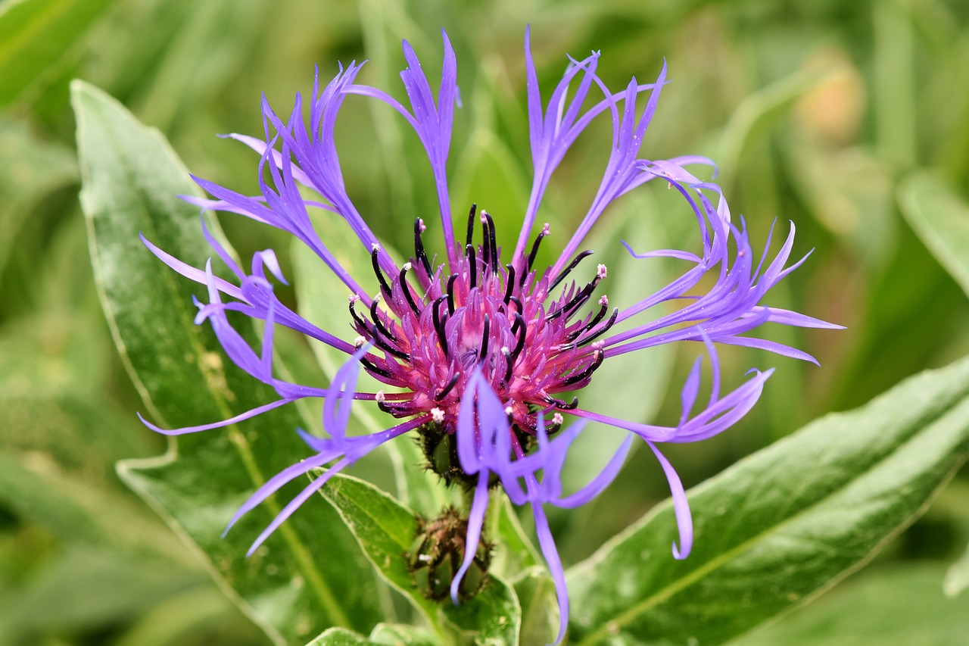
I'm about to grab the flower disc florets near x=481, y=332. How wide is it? roughly 2.1 cm
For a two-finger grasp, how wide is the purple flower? roughly 5.9 cm
